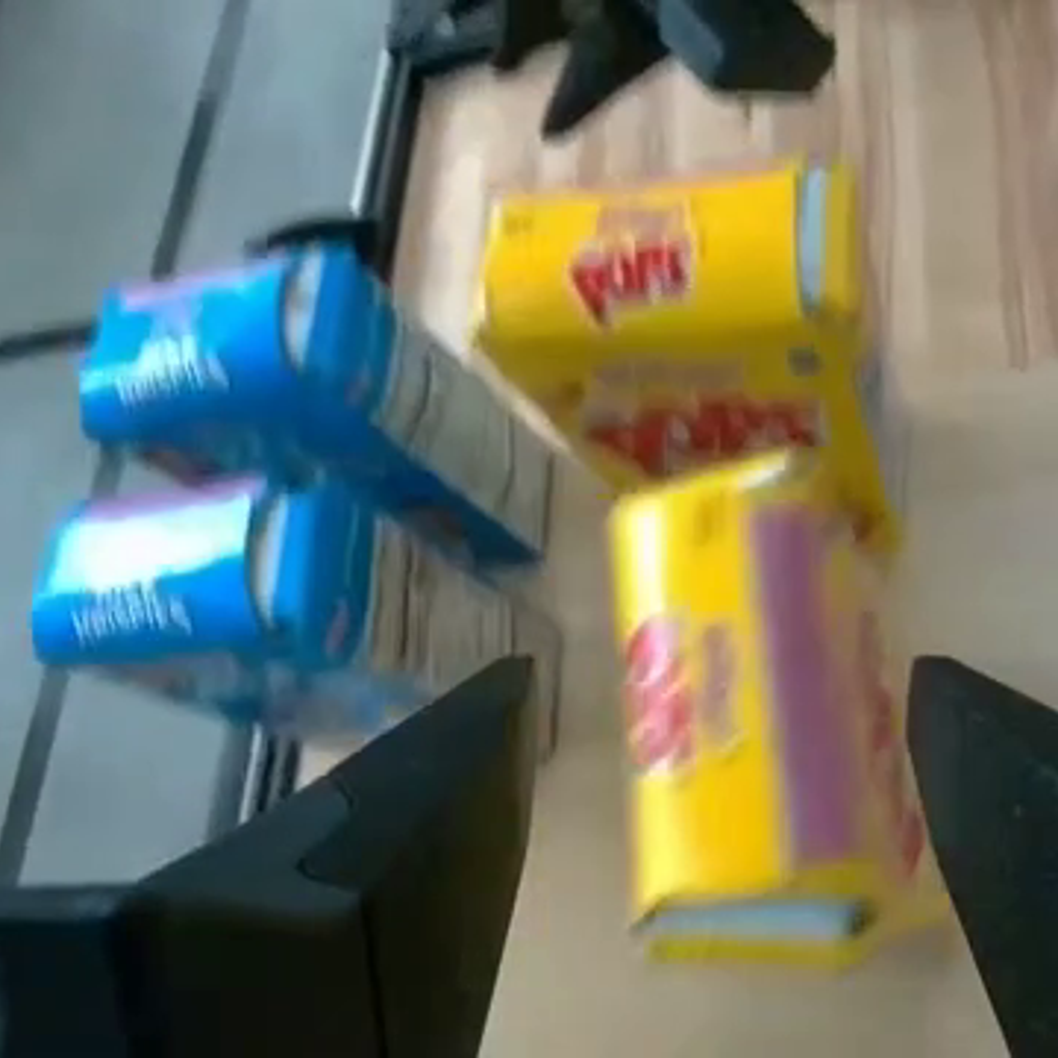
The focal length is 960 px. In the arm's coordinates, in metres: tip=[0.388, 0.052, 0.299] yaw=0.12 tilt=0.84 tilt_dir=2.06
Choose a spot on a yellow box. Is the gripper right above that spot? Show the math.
Yellow box: at (747, 724)
Where the gripper would land: (842, 783)
Error right in the image ≈ -0.014 m
Error up in the image ≈ 0.010 m
Image right, in the arm's axes = (cos(yaw), sin(yaw)) = (cos(0.12), sin(0.12)) = (0.993, 0.120)
Image up, in the arm's axes = (-sin(yaw), cos(yaw)) = (-0.120, 0.993)
Move = error right × image right + error up × image up = -0.014 × (0.993, 0.120) + 0.010 × (-0.120, 0.993) = (-0.015, 0.008) m
New position = tip + move = (0.388, 0.052) + (-0.015, 0.008) = (0.373, 0.060) m
Distance to move = √((-0.015)² + 0.008²) = 0.017 m
Lined up (within 0.02 m)? 0.017 < 0.02, so yes
